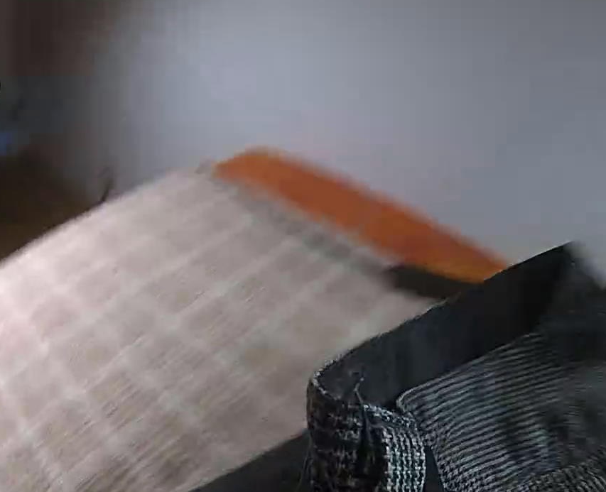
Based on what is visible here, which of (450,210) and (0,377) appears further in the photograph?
(450,210)

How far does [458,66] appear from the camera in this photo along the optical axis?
318mm

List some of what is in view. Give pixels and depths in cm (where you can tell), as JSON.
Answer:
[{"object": "checked bed cover", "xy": [40, 382], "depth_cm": 18.5}, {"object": "pants", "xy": [558, 417]}]

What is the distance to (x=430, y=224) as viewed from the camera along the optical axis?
381mm

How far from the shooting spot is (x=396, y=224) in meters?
0.366

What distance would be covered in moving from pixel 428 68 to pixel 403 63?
22mm

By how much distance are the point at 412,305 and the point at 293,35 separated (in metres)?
0.286

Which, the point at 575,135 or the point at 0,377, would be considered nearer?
the point at 0,377

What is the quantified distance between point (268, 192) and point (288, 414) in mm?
202

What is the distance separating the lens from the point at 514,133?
12.32 inches

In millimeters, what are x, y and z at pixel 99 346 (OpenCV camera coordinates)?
(-106, 47, 210)

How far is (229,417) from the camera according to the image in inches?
7.58

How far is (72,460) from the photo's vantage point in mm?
158

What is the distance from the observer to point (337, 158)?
43.0 cm

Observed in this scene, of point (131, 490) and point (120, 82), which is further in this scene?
point (120, 82)

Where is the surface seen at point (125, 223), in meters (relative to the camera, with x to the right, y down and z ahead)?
(-0.122, -0.020, 0.293)

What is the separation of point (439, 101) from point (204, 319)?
0.819 feet

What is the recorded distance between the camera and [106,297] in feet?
0.780
